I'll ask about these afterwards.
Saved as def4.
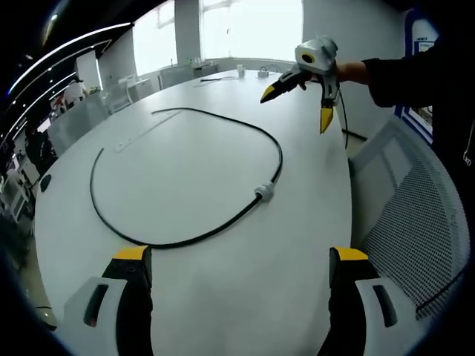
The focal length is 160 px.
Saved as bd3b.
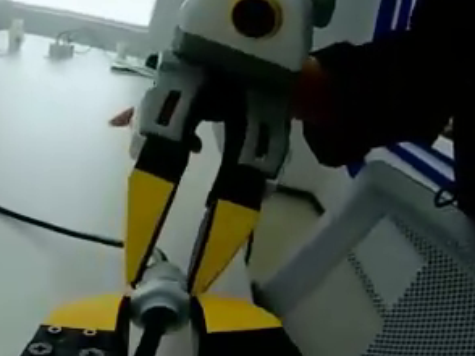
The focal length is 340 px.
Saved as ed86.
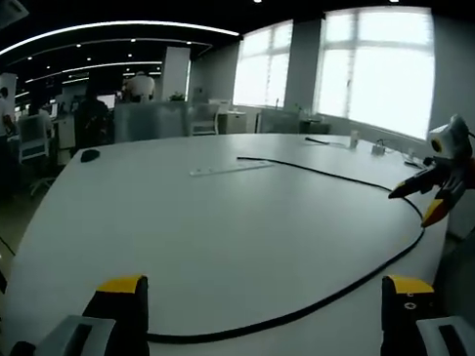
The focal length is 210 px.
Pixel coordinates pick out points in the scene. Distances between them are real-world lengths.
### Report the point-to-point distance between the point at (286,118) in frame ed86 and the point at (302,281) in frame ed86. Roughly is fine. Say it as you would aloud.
one hundred fourteen inches

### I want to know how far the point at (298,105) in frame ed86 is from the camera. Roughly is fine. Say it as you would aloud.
one hundred twenty-four inches

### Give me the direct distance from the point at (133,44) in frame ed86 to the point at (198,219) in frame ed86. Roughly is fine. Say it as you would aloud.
two hundred sixty inches

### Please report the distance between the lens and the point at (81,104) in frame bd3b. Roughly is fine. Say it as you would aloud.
twenty-six inches

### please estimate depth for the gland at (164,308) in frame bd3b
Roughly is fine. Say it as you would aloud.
four inches

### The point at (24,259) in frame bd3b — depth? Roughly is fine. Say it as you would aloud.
nine inches

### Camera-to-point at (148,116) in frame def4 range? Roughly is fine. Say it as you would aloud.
twenty-two inches

